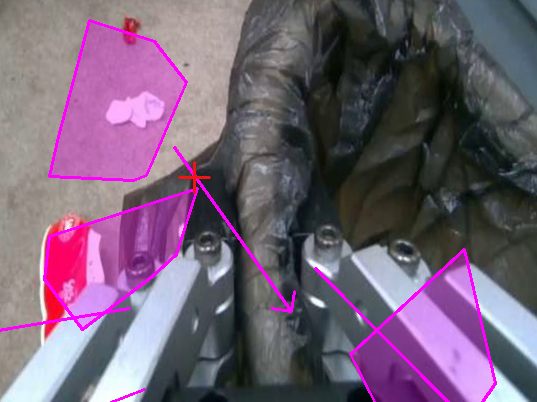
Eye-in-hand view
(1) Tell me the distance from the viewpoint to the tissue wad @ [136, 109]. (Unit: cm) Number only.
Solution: 70.6
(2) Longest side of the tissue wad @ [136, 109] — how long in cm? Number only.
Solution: 11.7
